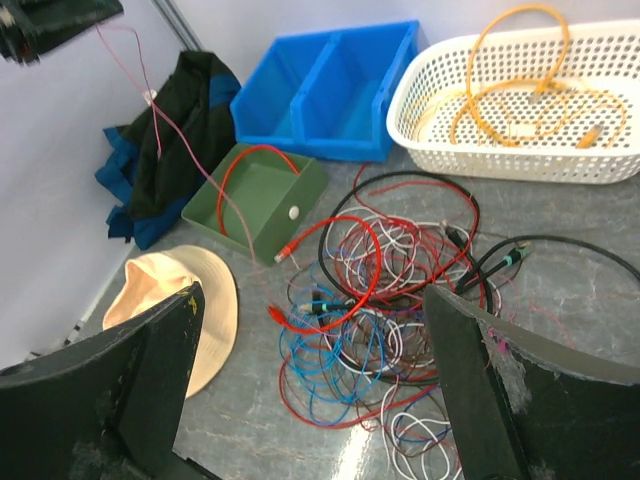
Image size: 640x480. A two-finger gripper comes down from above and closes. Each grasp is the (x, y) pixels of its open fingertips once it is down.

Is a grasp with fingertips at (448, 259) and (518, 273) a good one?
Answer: Yes

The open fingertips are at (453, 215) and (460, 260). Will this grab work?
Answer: No

